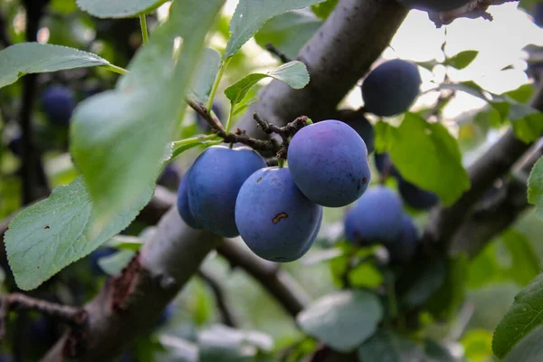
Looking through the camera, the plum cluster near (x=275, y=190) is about 34 cm away.
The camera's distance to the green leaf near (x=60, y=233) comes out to 35 cm.
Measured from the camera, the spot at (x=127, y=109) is 25 cm away.
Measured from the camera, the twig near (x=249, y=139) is 37 cm away.
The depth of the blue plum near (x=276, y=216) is 34 cm.
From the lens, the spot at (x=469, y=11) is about 37 cm away.
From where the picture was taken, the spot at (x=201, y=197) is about 36 cm away.
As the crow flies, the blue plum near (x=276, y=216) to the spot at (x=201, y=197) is 4 cm.
